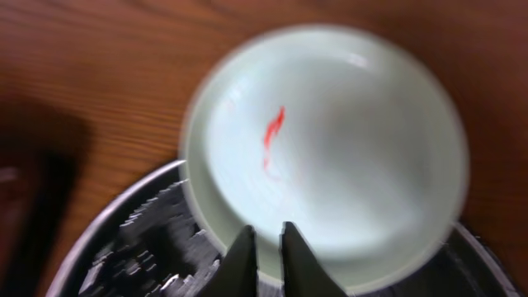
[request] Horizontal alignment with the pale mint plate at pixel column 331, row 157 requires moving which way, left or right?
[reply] right
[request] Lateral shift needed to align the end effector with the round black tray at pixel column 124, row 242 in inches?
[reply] left: 4.5
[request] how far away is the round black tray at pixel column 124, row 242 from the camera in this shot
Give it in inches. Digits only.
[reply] 8.7
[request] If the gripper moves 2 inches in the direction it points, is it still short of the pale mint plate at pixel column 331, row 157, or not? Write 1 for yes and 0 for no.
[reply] 1
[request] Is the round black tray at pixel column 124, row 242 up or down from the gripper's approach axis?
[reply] down
